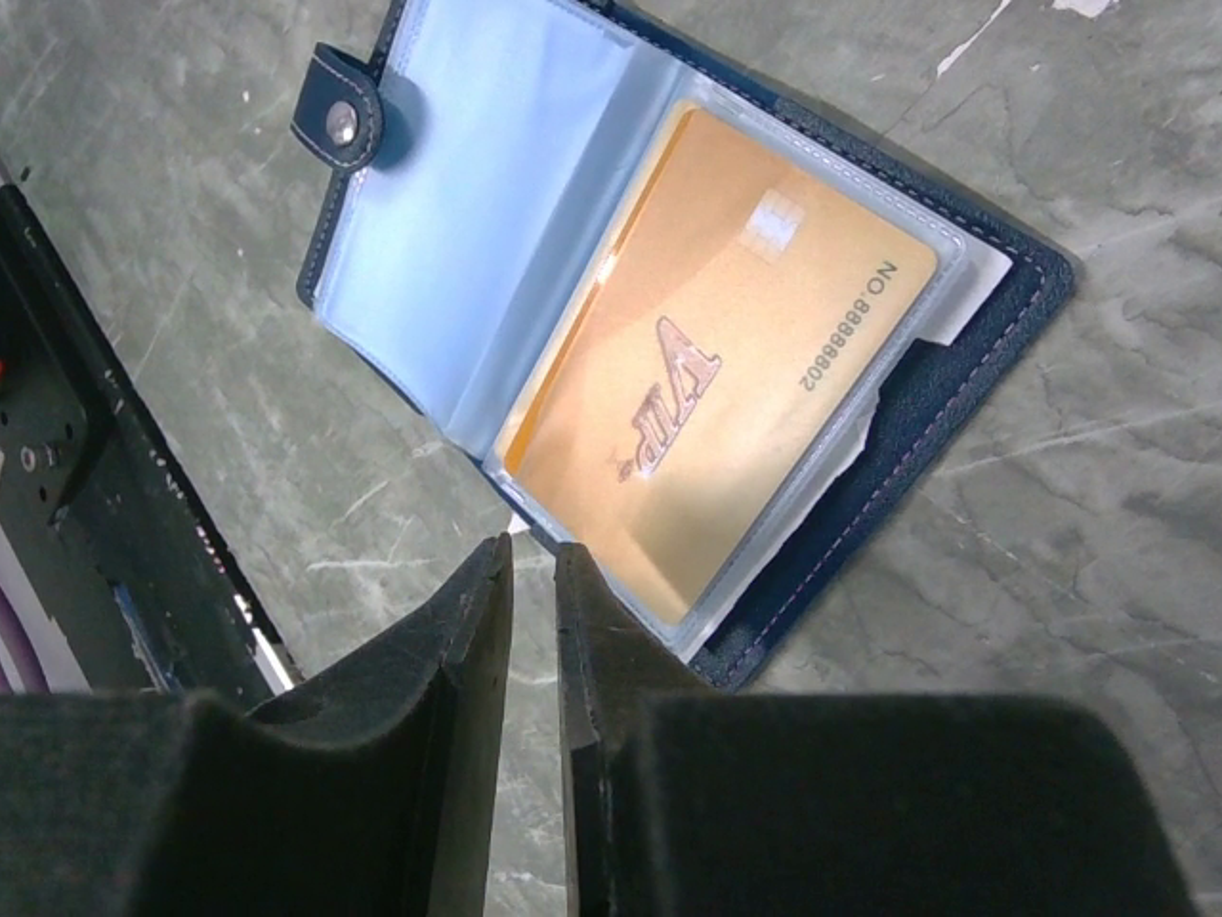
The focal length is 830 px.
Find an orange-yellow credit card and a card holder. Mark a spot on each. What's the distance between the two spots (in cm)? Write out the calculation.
Orange-yellow credit card: at (753, 285), depth ≈ 14.8 cm
Card holder: at (680, 304), depth ≈ 15.7 cm
Gap in the image plane ≈ 1.2 cm
Depth gap = 15.7 - 14.8 = 0.9 cm
Total distance = √(gap in the image plane² + depth gap²) = √(1.2² + 0.9²) = 1.5 cm
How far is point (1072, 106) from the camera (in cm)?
12.6
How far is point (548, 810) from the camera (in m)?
0.21
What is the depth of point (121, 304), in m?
0.30
